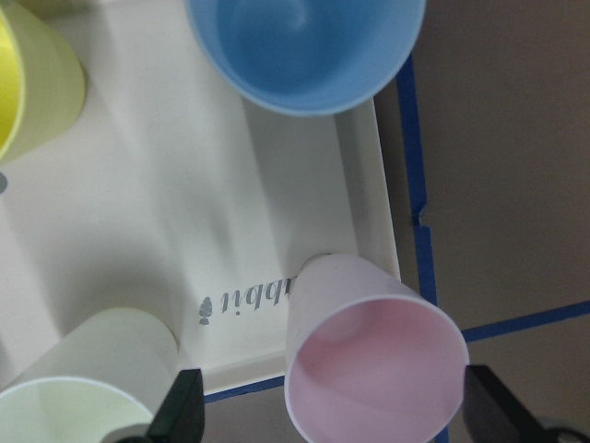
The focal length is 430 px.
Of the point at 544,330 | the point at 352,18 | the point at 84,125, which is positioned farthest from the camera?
the point at 544,330

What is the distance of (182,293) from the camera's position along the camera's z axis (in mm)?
238

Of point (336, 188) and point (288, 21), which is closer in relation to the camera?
point (288, 21)

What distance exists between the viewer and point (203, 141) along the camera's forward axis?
217 millimetres

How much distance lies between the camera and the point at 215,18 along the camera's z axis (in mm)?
172

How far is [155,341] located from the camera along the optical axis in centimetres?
22.0

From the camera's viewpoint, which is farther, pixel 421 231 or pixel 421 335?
pixel 421 231

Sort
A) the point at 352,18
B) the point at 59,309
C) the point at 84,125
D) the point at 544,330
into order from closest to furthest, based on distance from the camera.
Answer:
the point at 352,18
the point at 84,125
the point at 59,309
the point at 544,330

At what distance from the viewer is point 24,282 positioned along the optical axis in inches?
8.85

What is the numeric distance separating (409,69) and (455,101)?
31mm

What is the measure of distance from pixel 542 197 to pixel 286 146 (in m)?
0.16

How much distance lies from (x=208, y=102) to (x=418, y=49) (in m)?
0.11

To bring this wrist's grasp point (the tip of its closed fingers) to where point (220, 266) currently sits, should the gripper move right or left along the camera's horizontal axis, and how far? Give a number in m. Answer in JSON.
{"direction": "left", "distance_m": 0.055}

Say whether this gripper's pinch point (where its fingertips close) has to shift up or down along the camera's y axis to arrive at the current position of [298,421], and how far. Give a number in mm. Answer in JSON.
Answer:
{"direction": "down", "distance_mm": 21}

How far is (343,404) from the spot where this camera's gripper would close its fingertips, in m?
0.05

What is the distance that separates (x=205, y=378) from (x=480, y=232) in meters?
0.19

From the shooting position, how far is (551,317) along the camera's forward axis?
0.907 ft

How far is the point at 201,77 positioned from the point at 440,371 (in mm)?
176

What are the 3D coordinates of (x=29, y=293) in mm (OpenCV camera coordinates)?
(-143, 39, 226)

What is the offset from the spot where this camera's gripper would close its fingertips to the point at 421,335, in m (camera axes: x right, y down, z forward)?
(0.046, -0.004, 0.041)

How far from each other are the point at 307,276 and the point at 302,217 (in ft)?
0.11

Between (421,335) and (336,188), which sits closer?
(421,335)

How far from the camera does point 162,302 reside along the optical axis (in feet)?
0.78

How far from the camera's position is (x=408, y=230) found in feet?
0.81

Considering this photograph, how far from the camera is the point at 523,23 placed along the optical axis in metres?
0.22

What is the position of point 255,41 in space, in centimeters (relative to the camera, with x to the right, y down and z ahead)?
(-2.0, -8.5, 20.1)

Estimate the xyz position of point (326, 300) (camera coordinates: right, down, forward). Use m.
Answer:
(0.012, 0.033, 0.178)
